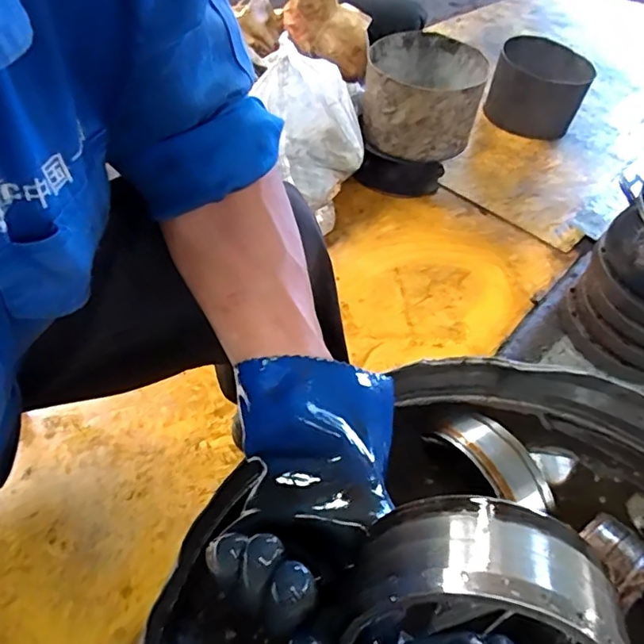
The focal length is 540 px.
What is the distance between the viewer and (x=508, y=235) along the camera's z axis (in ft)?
4.442

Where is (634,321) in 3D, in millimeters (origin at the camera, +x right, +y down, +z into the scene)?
(562, -1, 979)

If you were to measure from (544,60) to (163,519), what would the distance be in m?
1.585

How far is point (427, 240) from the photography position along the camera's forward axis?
132.4 cm

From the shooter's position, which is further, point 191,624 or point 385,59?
point 385,59

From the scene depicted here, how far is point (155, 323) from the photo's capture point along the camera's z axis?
1.634 ft

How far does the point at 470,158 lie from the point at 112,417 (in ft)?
3.813

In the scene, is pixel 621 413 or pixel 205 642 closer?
pixel 205 642

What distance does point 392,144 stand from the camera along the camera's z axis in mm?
1304

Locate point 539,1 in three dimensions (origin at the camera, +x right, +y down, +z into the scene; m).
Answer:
(0.927, -1.363, 2.312)

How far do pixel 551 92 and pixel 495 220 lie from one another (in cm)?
45.9

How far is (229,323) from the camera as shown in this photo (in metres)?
0.383

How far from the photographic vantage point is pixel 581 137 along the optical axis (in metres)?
1.698

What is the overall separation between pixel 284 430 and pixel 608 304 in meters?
0.867

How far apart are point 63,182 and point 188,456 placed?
2.133ft

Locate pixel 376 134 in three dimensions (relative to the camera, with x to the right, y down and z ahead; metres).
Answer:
(0.130, -0.449, 1.300)

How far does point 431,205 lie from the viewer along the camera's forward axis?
4.609 ft

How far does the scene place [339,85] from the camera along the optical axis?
124.2cm

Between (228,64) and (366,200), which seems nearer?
(228,64)

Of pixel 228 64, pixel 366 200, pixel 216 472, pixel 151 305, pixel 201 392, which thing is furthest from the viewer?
pixel 366 200

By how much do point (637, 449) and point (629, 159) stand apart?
1460mm

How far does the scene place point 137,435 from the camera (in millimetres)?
885

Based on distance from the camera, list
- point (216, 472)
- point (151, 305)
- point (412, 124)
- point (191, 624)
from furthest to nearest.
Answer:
point (412, 124) > point (216, 472) > point (151, 305) > point (191, 624)
